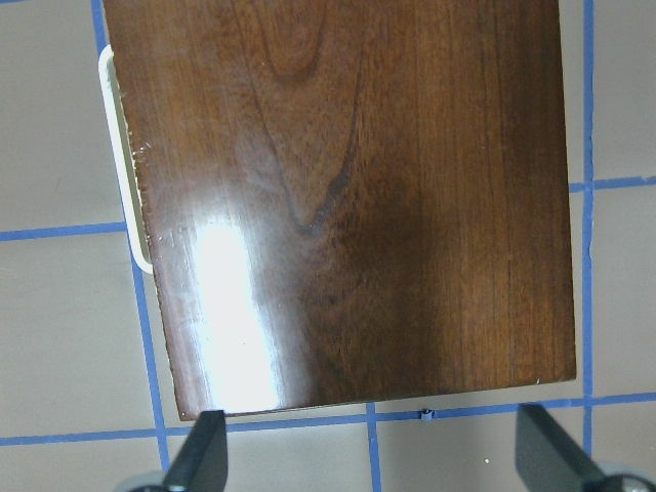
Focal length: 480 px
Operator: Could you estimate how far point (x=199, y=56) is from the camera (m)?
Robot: 0.274 metres
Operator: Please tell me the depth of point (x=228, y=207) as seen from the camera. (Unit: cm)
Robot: 28.8 centimetres
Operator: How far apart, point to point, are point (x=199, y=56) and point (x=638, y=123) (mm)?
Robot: 442 millimetres
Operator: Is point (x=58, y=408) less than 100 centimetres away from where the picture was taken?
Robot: yes
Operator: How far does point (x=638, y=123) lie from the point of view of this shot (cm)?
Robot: 48.3 centimetres
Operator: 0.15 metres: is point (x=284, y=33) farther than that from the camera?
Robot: yes
